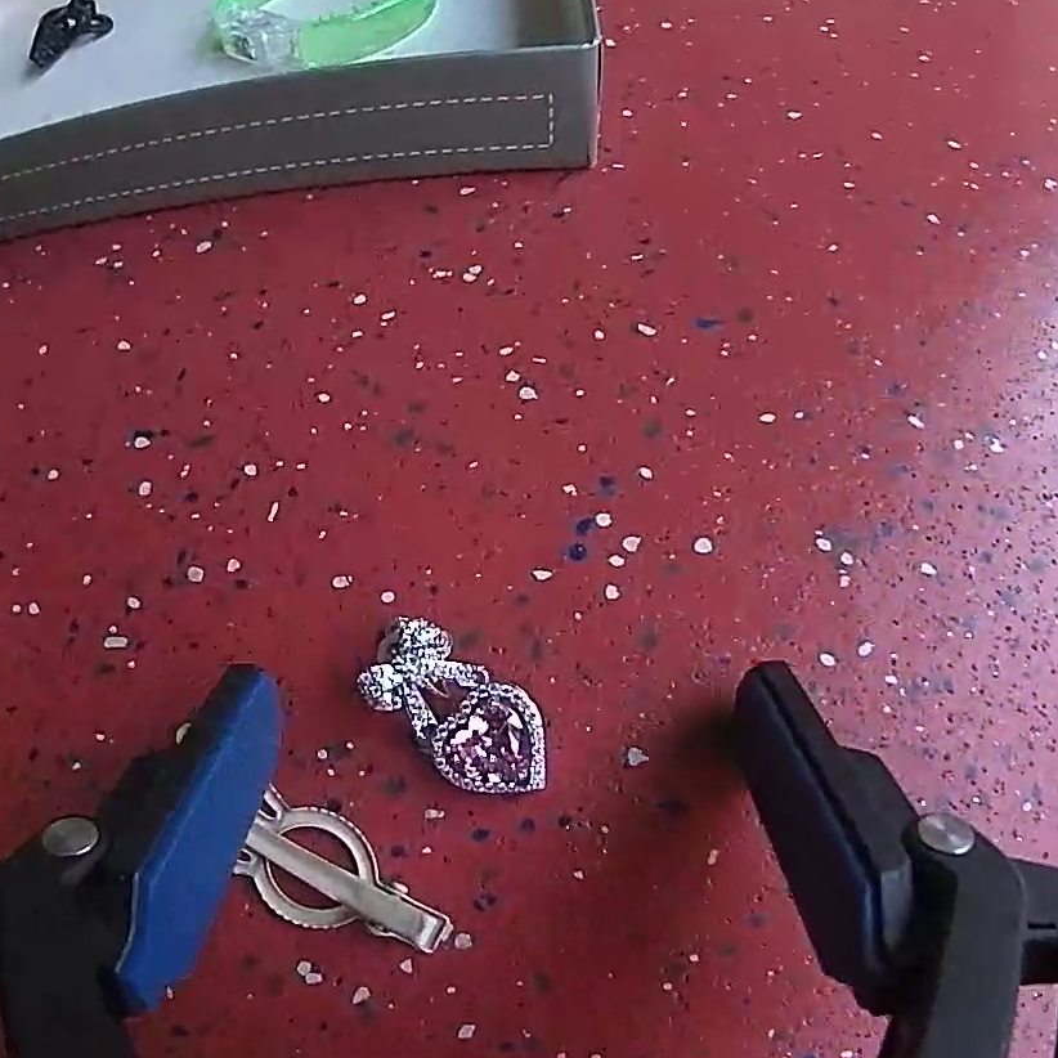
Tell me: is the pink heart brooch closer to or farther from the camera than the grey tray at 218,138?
closer
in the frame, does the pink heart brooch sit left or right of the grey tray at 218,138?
right
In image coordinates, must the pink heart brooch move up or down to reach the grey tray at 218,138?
up
